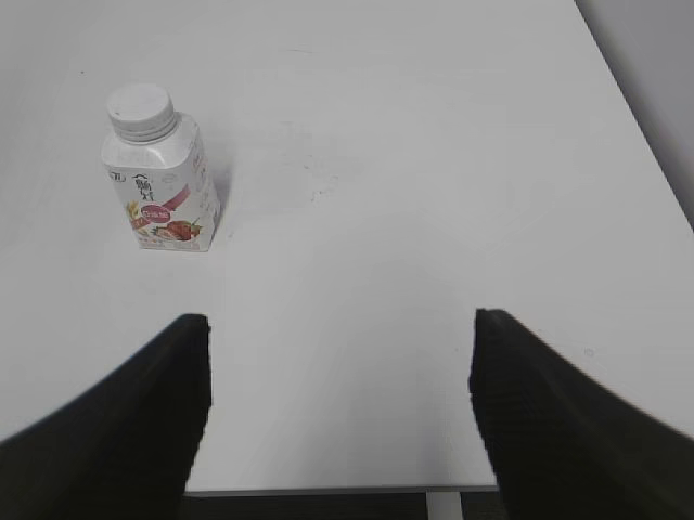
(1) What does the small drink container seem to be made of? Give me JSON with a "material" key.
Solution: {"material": "plastic"}
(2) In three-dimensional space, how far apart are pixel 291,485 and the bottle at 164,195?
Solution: Around 8.0 in.
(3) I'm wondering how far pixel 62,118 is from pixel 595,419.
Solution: Somewhere around 21.5 in.
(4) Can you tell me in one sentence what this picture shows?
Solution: A small white bottle with strawberries pictured on its label stands on a mostly empty white table, with two dark gripper fingers reaching in from the bottom of the view.
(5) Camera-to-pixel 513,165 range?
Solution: Estimated at 18.9 in.
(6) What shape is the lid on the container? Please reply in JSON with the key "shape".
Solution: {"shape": "round"}
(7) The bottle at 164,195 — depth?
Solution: 14.3 in, roughly.
